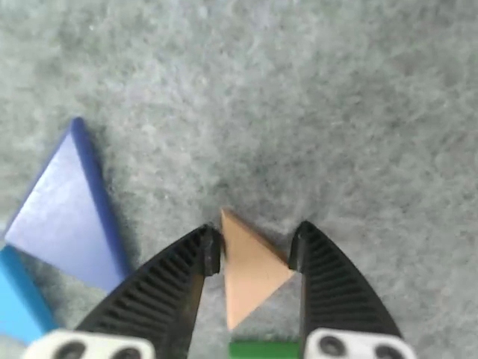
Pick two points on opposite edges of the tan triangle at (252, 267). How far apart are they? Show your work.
Real span ≈ 2.2 cm
Opposite edges: (224, 269), (288, 265)
Apparent span = sqrt((288 - 224)^2 + (269 - 265)^2) = 64 px
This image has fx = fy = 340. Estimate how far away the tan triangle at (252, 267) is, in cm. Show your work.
Depth = focal length * real span / apparent span = 340 * 2.2 / 64 = 11.7 cm
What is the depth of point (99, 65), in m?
0.098
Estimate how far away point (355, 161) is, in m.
0.107
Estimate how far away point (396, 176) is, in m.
0.108
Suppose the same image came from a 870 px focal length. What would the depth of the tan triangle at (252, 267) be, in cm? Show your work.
Depth = focal length * real span / apparent span = 870 * 2.2 / 64 = 29.9 cm
